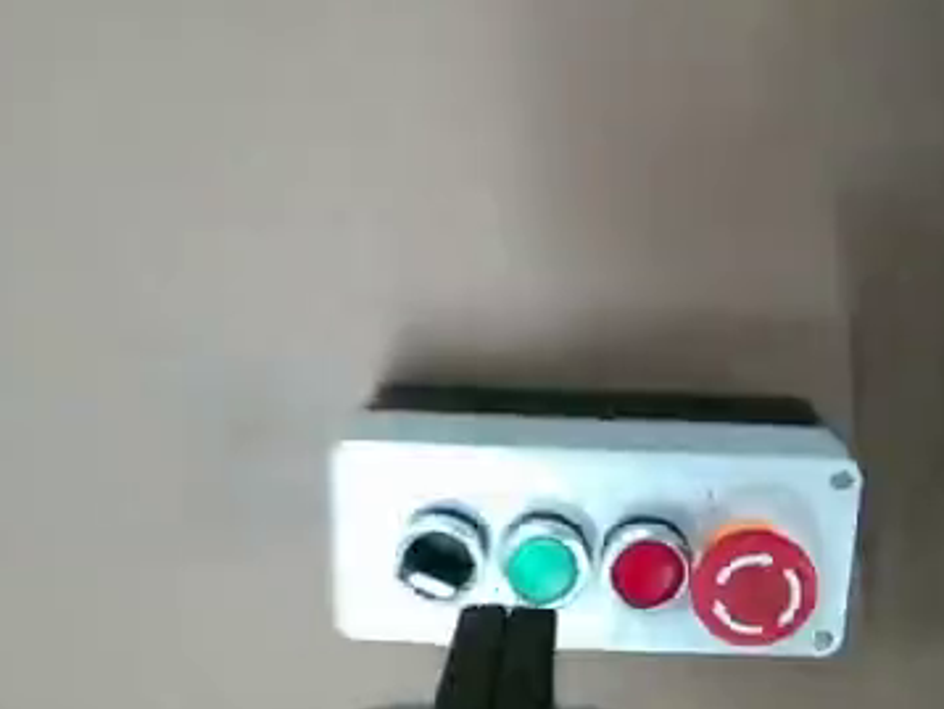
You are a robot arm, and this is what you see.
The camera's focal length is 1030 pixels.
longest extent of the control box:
17.2 centimeters
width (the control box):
9.7 centimeters
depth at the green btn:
32.6 centimeters
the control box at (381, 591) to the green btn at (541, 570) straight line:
5.6 centimeters
